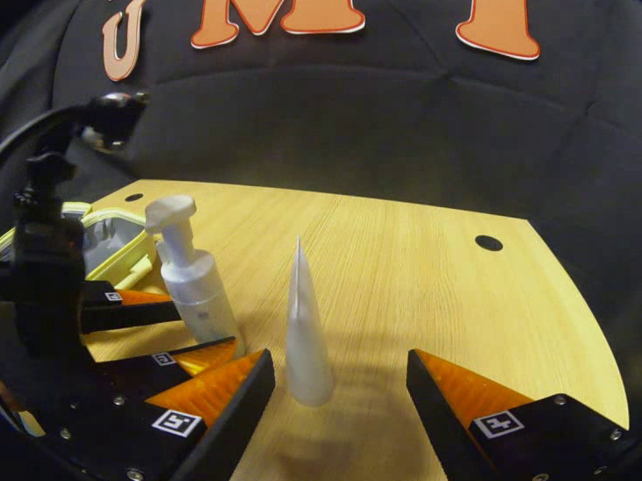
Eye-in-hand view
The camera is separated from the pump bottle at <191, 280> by 0.186 meters.
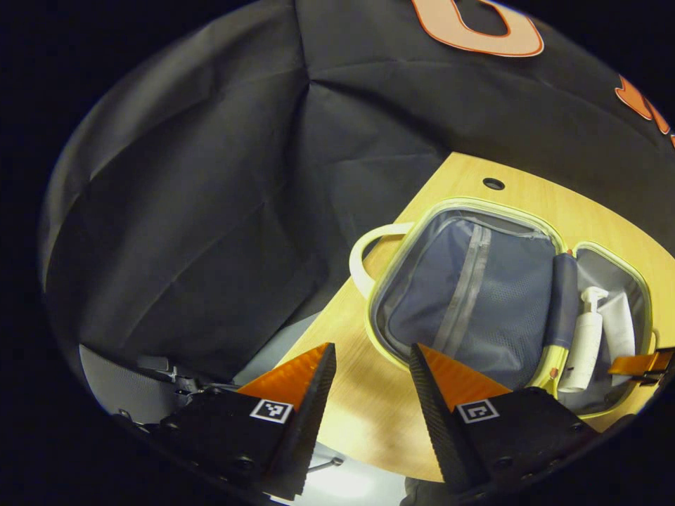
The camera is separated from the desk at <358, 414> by 0.199 meters.
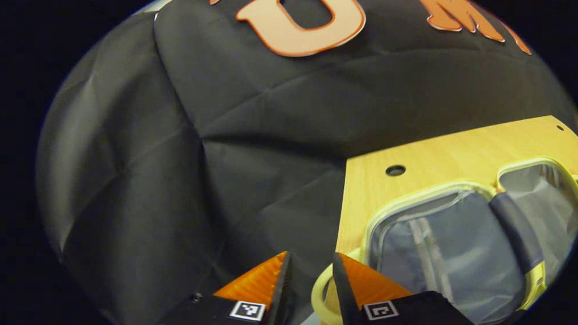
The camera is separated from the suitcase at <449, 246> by 0.153 meters.
